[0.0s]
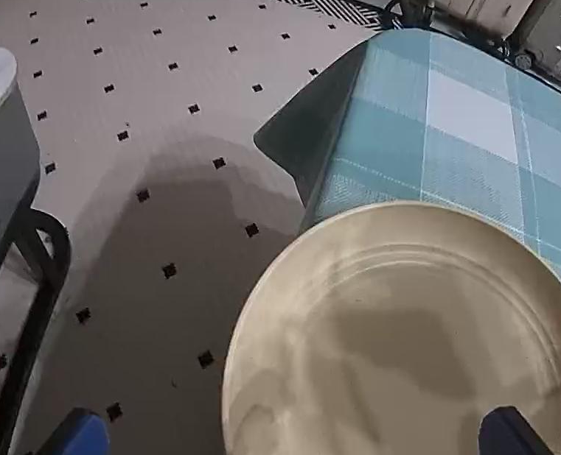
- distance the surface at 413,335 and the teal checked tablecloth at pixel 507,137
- 18.7 cm
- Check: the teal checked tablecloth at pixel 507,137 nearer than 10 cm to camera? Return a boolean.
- False
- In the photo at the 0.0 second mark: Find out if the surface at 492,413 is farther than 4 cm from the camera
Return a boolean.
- True
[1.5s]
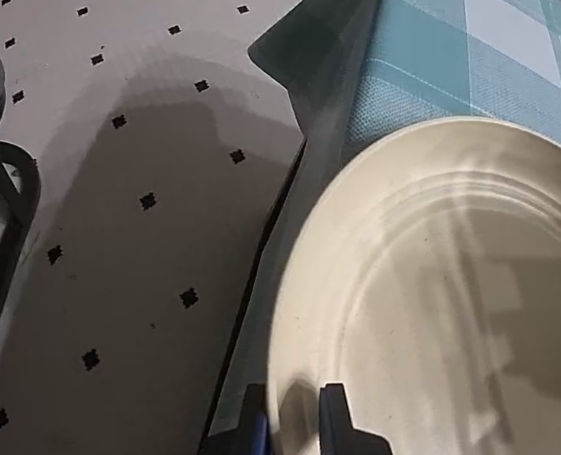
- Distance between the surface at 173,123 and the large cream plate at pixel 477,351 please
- 59.5 cm
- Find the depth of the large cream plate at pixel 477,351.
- 14.8 cm
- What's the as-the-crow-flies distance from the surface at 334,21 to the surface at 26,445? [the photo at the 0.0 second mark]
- 115.9 cm
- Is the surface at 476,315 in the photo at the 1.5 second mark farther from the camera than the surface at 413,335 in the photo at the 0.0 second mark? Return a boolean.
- False
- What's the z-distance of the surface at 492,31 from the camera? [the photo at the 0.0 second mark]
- 117.8 cm
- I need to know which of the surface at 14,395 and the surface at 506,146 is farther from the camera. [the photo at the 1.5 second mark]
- The surface at 14,395
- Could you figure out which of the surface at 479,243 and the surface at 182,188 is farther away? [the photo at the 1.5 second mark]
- The surface at 182,188
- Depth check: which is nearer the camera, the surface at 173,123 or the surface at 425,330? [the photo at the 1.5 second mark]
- The surface at 425,330
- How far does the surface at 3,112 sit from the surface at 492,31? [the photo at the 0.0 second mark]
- 130.3 cm
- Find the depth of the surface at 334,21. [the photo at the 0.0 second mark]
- 112.4 cm
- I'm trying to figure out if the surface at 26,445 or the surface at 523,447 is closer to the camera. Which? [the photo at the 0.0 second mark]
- The surface at 523,447
